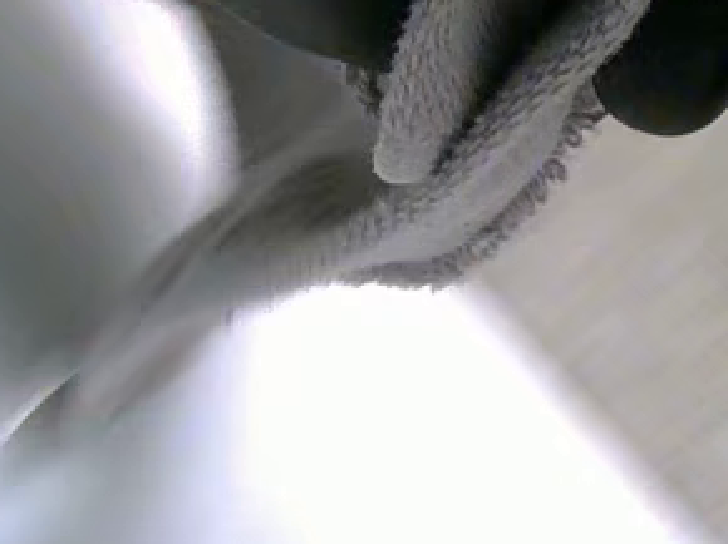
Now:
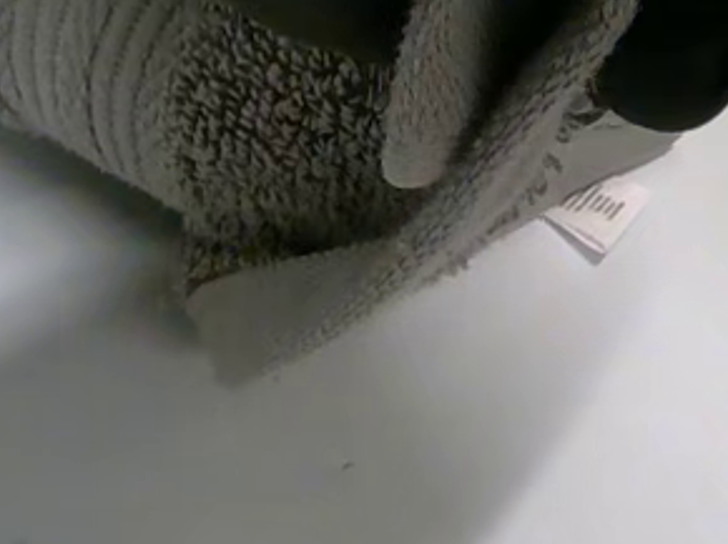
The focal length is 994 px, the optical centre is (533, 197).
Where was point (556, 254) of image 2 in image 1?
out of view
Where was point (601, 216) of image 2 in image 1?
out of view
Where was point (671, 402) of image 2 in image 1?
out of view
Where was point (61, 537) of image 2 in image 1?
out of view
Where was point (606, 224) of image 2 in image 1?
out of view
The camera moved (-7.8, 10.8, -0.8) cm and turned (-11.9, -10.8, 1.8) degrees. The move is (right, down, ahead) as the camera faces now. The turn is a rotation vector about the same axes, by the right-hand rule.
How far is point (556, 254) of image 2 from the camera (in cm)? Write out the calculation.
Same point in image 1: out of view, so can't triangulate
Depth ≈ 28.7 cm
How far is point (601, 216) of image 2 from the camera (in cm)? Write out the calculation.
Same point in image 1: out of view, so can't triangulate
Depth ≈ 31.5 cm
